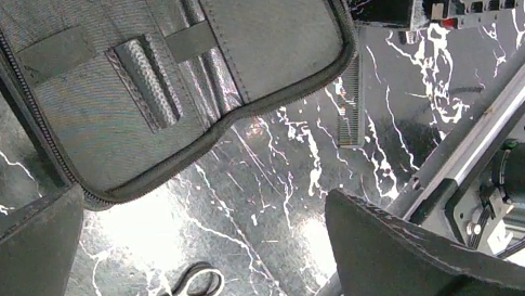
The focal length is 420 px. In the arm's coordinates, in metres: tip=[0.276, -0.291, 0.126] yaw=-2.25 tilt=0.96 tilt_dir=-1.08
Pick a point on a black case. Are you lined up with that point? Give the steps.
Black case: at (145, 14)
Where the gripper would land if lowered vertically: (118, 175)
Error right in the image ≈ 0.016 m
Error up in the image ≈ 0.093 m
Image right, in the arm's axes = (cos(yaw), sin(yaw)) = (cos(-2.25), sin(-2.25)) = (-0.628, -0.778)
Image up, in the arm's axes = (-sin(yaw), cos(yaw)) = (0.778, -0.628)
Move = error right × image right + error up × image up = 0.016 × (-0.628, -0.778) + 0.093 × (0.778, -0.628) = (0.062, -0.071) m
New position = tip + move = (0.276, -0.291) + (0.062, -0.071) = (0.338, -0.362) m
Distance to move = √(0.062² + (-0.071)²) = 0.094 m
Lined up (within 0.02 m)? 0.094 ≥ 0.02, so no
